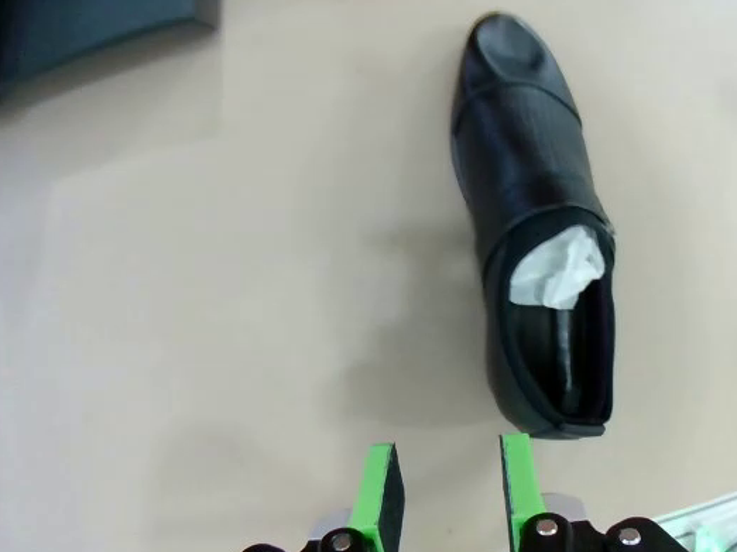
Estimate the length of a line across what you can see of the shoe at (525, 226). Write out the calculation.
Real size ~ 7.0 cm
Endpoints: (476, 235), (604, 214)
Size in the image = sqrt((604 - 476)**2 + (235 - 214)**2) = 130 px
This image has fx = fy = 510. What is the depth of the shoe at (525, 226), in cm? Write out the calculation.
Depth = focal length * real size / size in the image = 510 * 7.0 / 130 = 27.5 cm
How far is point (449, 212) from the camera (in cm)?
33.2
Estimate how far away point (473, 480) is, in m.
0.35
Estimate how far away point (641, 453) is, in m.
0.37
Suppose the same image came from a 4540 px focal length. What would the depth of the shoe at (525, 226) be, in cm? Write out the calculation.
Depth = focal length * real size / size in the image = 4540 * 7.0 / 130 = 244.5 cm
